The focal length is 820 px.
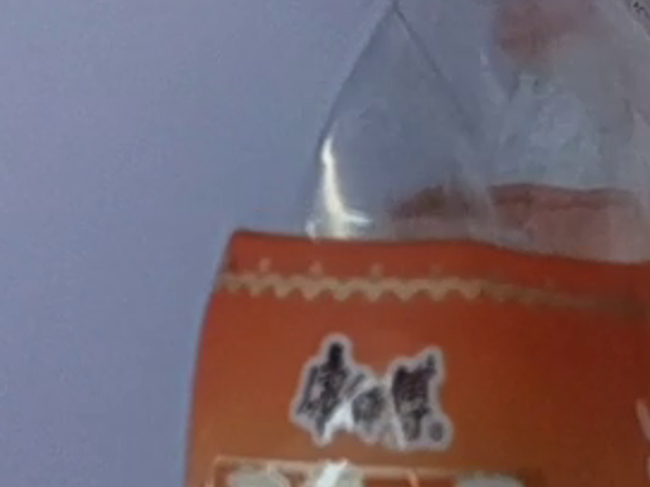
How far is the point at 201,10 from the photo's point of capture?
0.638 m

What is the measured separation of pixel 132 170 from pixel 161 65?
0.280 ft

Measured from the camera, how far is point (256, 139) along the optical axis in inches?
25.66

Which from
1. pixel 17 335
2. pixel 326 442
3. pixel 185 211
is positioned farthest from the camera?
pixel 185 211

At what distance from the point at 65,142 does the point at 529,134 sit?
58.2 cm

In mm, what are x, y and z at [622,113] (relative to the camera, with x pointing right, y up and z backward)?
(27, 12, -70)

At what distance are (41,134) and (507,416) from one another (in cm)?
60.2

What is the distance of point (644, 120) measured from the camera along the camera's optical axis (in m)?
0.071

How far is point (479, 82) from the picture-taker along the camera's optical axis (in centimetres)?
7.0

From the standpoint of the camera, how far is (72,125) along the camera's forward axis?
1.983ft

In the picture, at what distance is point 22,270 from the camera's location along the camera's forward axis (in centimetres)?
59.1

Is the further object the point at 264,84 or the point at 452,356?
the point at 264,84

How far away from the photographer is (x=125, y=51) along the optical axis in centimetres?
61.8

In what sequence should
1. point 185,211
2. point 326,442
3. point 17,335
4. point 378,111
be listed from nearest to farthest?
1. point 326,442
2. point 378,111
3. point 17,335
4. point 185,211

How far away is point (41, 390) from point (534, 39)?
583 millimetres

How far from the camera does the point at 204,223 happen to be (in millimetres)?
637

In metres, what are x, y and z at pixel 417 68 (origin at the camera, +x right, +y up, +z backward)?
(0.008, 0.016, -0.073)

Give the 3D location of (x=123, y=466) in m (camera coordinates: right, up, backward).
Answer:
(-0.161, -0.170, -0.610)

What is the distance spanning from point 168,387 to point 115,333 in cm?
5.9

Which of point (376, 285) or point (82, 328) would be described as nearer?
point (376, 285)

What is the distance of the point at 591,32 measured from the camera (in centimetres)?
7.6

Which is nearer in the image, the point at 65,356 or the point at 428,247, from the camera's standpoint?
the point at 428,247

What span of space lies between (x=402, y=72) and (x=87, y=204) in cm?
56.7
